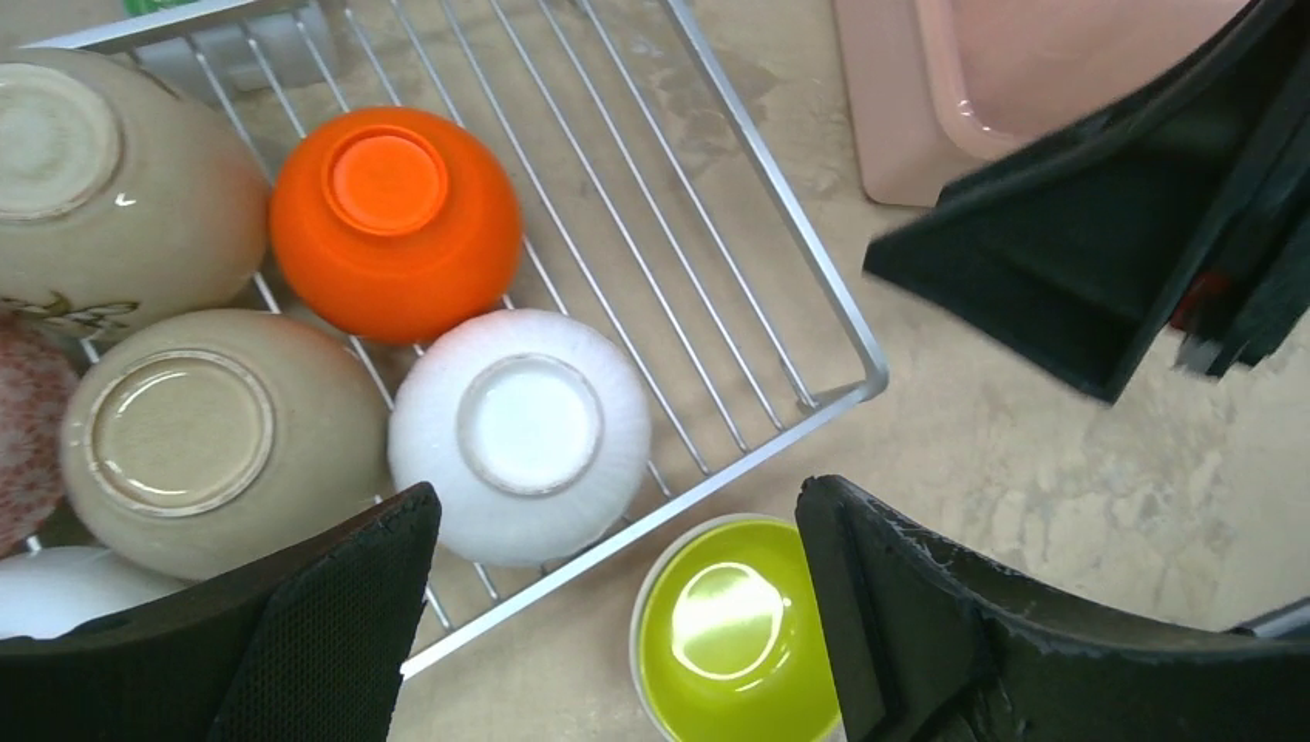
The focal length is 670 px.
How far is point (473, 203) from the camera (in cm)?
28.3
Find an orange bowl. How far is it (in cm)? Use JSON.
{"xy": [393, 212], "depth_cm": 26.2}
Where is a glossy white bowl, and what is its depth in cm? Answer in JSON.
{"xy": [521, 421], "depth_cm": 25.3}
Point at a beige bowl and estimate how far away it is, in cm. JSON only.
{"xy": [224, 456], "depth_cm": 22.7}
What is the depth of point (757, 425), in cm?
39.5
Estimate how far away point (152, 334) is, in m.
0.236
